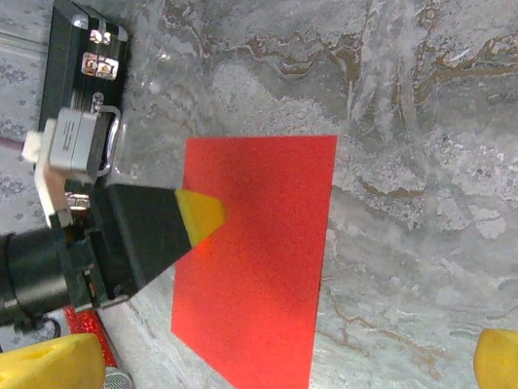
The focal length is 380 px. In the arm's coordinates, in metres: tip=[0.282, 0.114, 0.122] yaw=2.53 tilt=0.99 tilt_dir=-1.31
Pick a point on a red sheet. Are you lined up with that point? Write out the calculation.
Red sheet: at (246, 291)
Where the gripper would land if lowered vertically: (478, 305)
Gap right in the picture ~ -0.171 m
Gap up in the picture ~ -0.002 m
Picture right, in the arm's axes = (cos(yaw), sin(yaw)) = (cos(2.53), sin(2.53)) = (-0.819, 0.574)
Picture up, in the arm's axes = (-sin(yaw), cos(yaw)) = (-0.574, -0.819)
Move = gap right * picture right + gap up * picture up = -0.171 * (-0.819, 0.574) + (-0.002) * (-0.574, -0.819) = (0.141, -0.097) m
New position = tip + move = (0.282, 0.114) + (0.141, -0.097) = (0.423, 0.017) m
Distance to move = sqrt(0.141**2 + (-0.097)**2) = 0.171 m
Lined up (within 0.02 m)? 0.171 >= 0.02, so no
